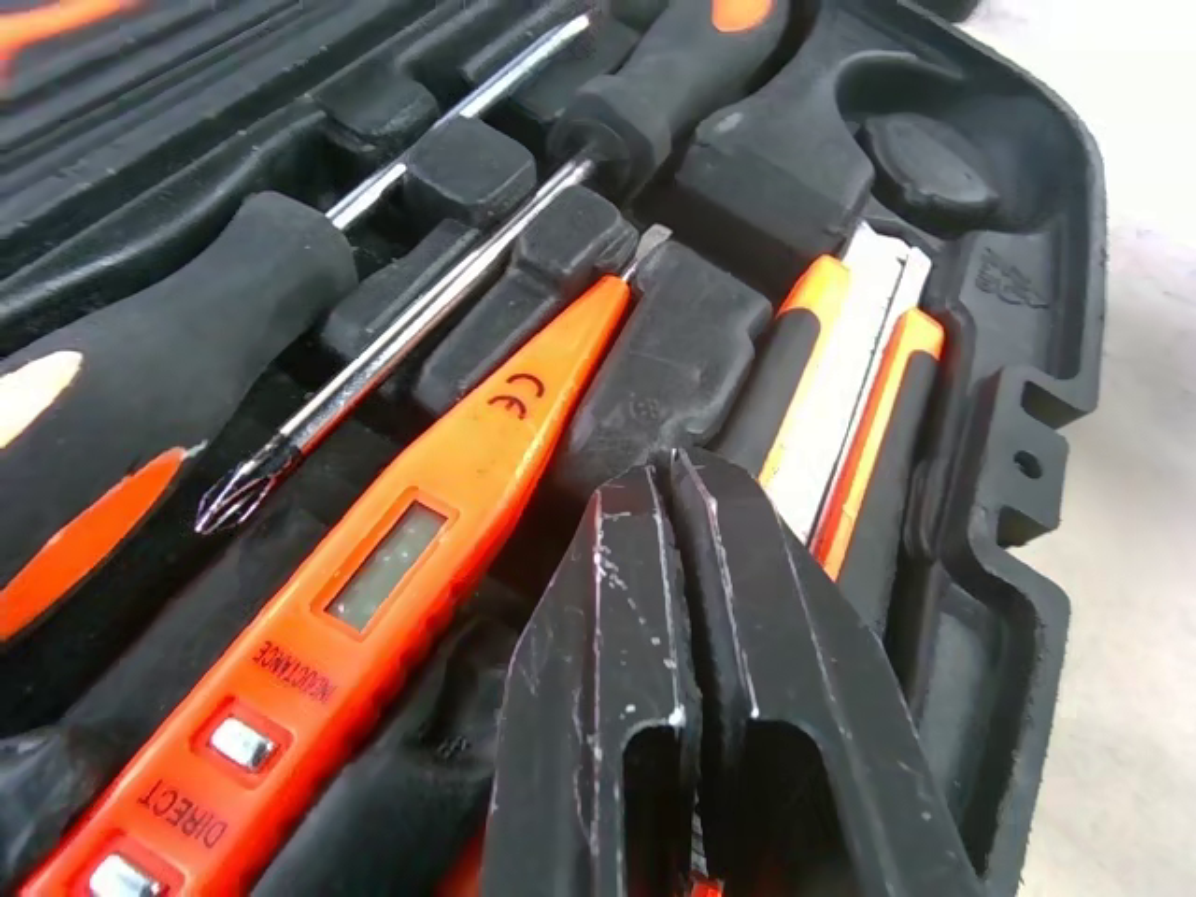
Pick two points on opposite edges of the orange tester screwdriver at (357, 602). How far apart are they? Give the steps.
True size ~ 1.7 cm
Opposite edges: (308, 560), (421, 657)
Size in pixels = sqrt((421 - 308)**2 + (657 - 560)**2) = 149 px
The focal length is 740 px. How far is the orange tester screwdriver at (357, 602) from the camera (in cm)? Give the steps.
Distance from the camera = focal length * true size / size in pixels = 740 * 1.7 / 149 = 8.4 cm
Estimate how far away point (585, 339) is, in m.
0.109
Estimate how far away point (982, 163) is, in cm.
16.5
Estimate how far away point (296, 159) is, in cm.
11.4
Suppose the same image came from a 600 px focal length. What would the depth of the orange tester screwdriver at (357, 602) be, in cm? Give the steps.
Distance from the camera = focal length * true size / size in pixels = 600 * 1.7 / 149 = 6.8 cm
